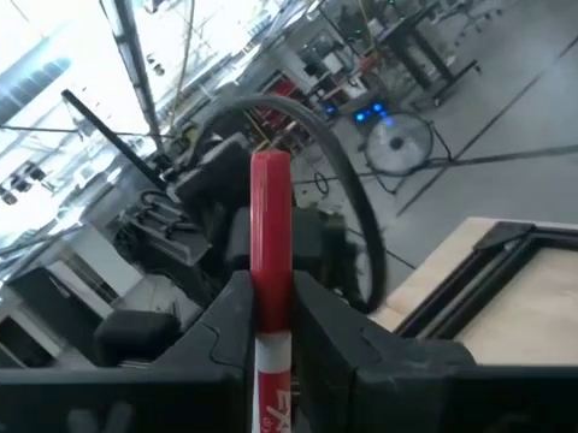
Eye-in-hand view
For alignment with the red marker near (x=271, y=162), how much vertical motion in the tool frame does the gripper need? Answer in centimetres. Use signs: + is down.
-3.6

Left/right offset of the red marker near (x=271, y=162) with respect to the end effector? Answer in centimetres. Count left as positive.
0.2

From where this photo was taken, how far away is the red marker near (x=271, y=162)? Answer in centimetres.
8.9

